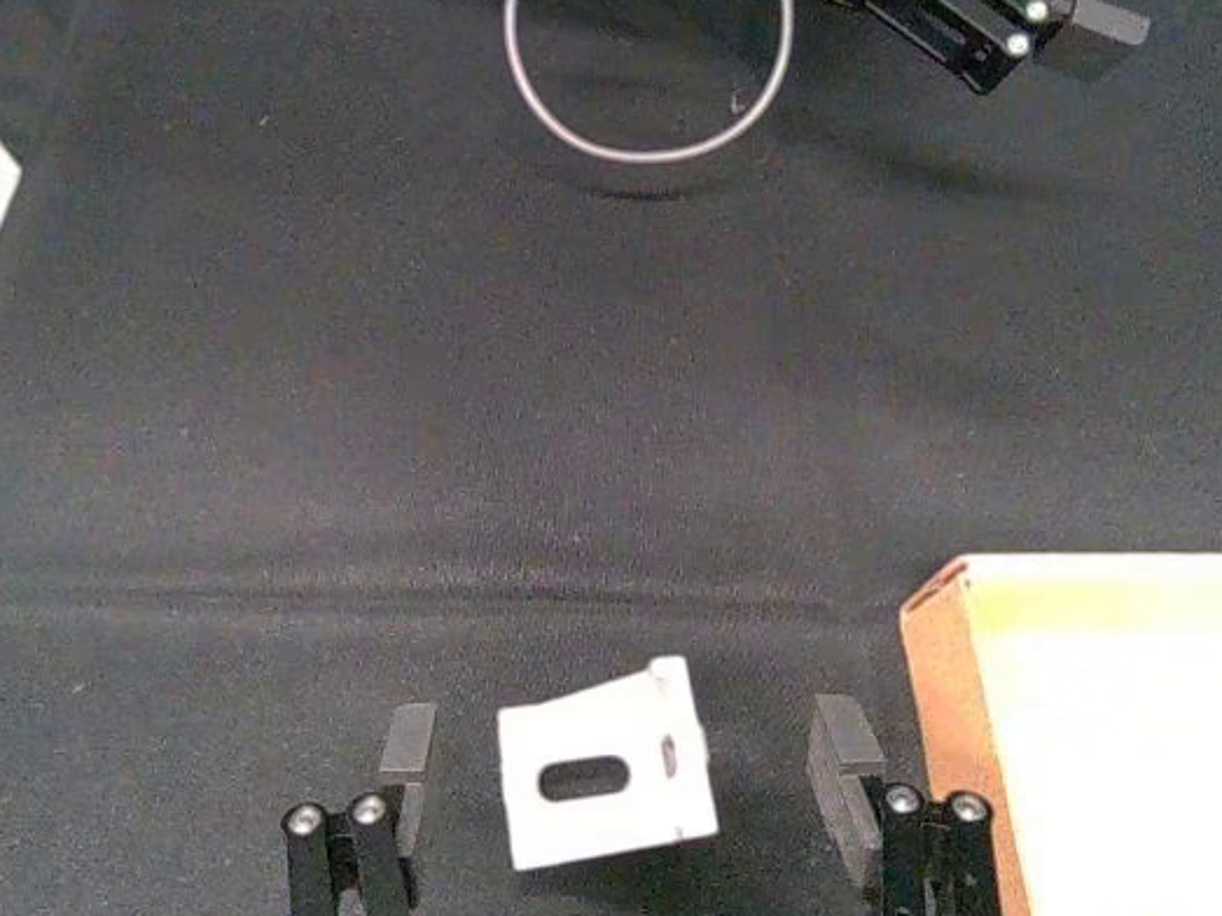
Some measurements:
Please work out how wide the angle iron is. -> roughly 3.5 cm
